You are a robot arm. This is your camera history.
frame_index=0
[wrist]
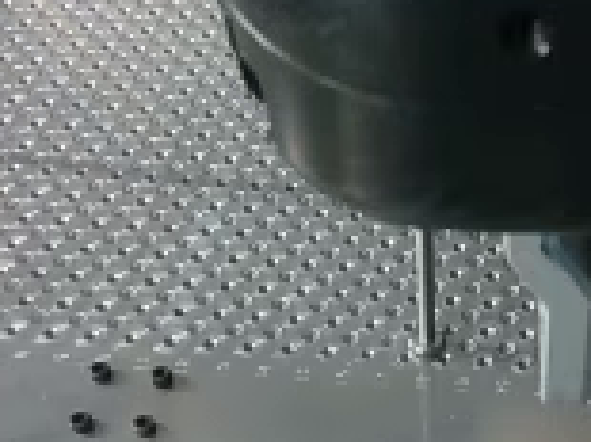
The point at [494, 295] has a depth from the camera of 60.7 centimetres.
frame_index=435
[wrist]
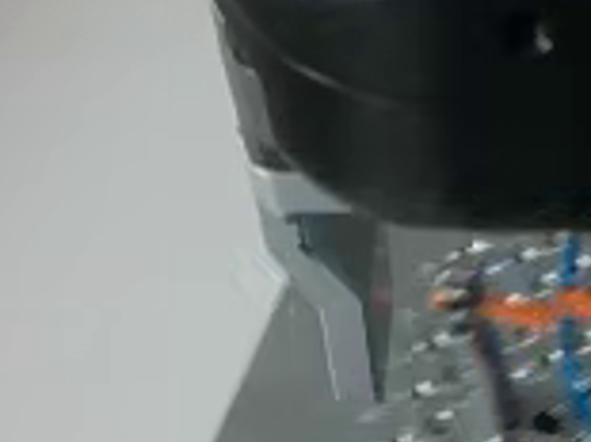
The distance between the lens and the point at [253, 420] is 38.3 centimetres.
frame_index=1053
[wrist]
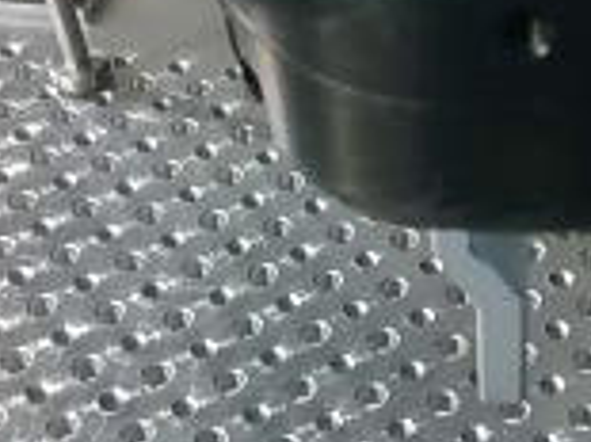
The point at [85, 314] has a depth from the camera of 35.3 centimetres.
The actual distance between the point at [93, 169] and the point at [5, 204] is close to 2.9 centimetres.
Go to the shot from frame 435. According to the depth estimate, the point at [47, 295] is 46.8 centimetres from the camera.
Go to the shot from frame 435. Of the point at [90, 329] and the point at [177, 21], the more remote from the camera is the point at [177, 21].
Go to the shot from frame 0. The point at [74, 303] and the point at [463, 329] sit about 20.3 centimetres from each other.
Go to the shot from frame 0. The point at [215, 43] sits 78.9 centimetres from the camera.
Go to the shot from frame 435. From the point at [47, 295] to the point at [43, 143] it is 8.8 centimetres.
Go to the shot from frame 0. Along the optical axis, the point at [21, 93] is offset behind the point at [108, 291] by 13.0 centimetres.
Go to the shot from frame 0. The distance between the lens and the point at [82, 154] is 71.9 centimetres.
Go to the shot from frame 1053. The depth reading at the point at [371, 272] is 35.4 centimetres.
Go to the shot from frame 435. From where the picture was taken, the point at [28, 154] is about 52.7 centimetres away.
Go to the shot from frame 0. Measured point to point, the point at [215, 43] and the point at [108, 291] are 22.1 centimetres apart.
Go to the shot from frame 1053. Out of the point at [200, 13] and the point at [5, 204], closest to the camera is the point at [5, 204].
